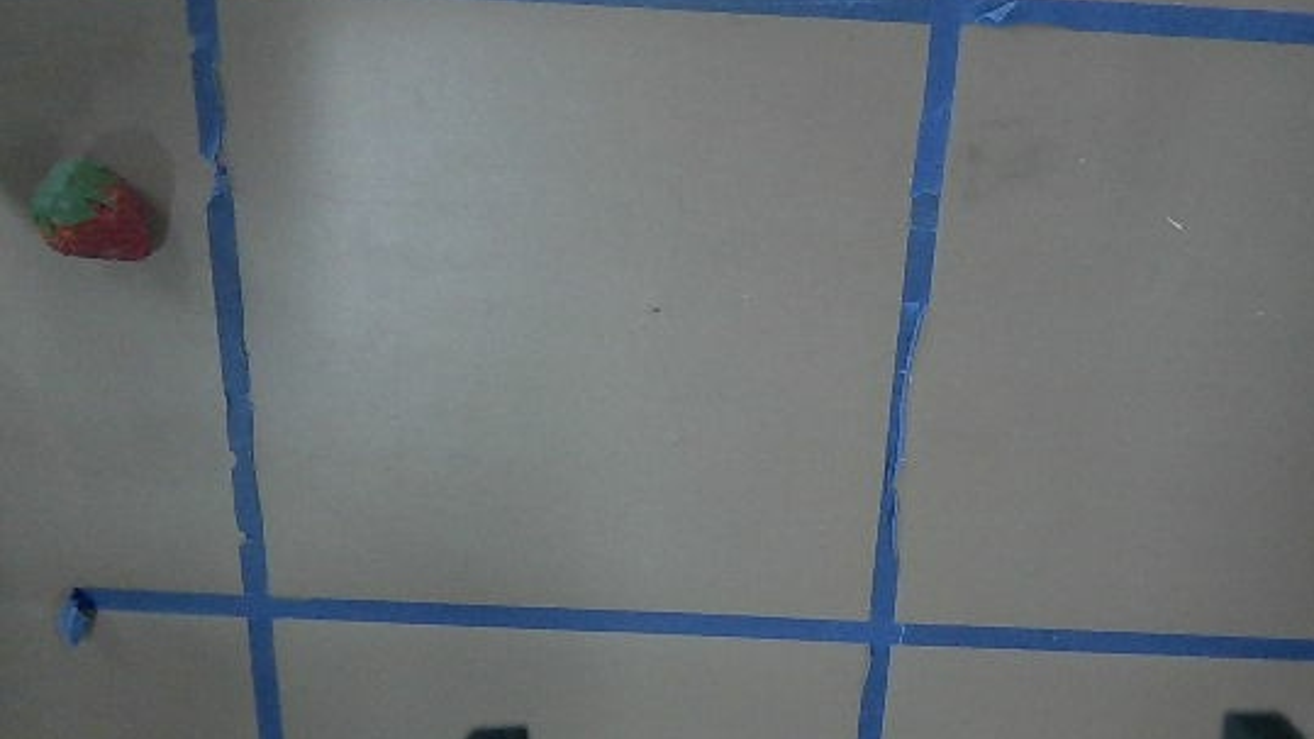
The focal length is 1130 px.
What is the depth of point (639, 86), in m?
0.376
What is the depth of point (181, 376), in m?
0.406
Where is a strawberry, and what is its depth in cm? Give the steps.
Location: (88, 213)
Endpoints: (91, 162), (91, 257)
Span in the image = 257 - 162 = 95 px
True span ≈ 3.1 cm
Depth = focal length · true span / span in the image = 1130 · 3.1 / 95 = 36.9 cm
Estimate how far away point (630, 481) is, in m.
0.423
